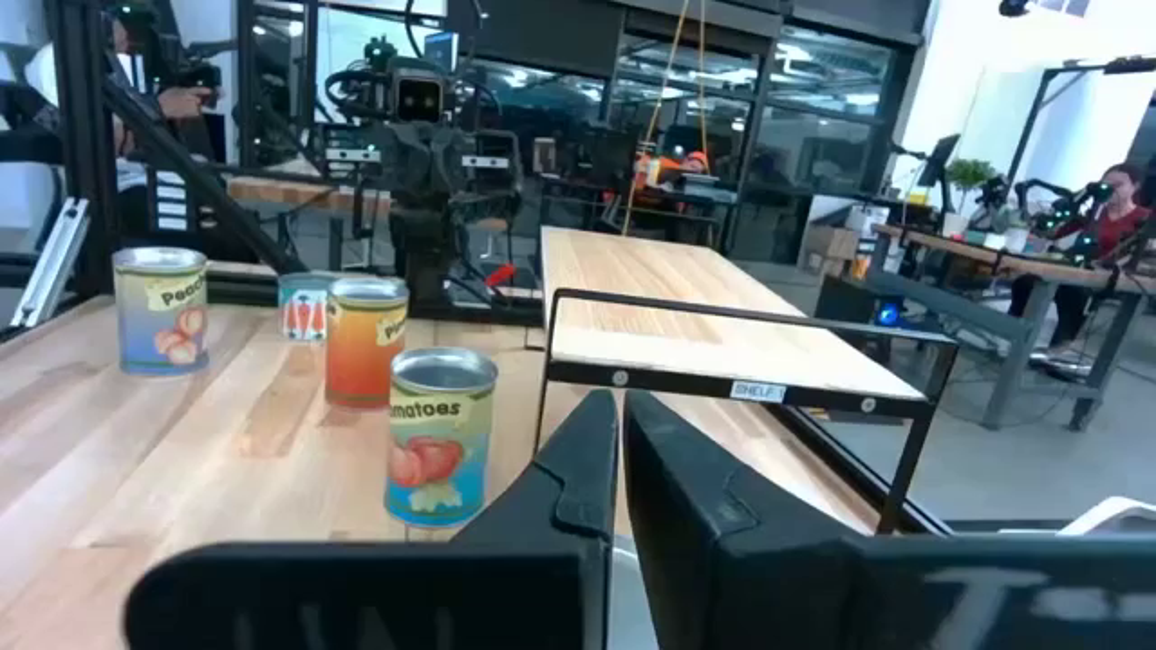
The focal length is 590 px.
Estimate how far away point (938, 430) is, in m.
2.855
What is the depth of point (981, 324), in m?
3.078
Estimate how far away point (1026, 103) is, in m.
3.971
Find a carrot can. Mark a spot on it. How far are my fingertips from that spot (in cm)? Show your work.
Where the fingertips would meet: at (630, 425), depth ≈ 10.9 cm
Carrot can: at (367, 307), depth ≈ 46.9 cm
Forward = object depth - fingertip depth = 46.9 - 10.9 = 36.0 cm
Right of the fingertips ≈ -17.5 cm
Down from the fingertips ≈ -3.3 cm
Total distance = √(forward² + right² + down²) = √(36.0² + (-17.5)² + (-3.3)²) = 40.2 cm
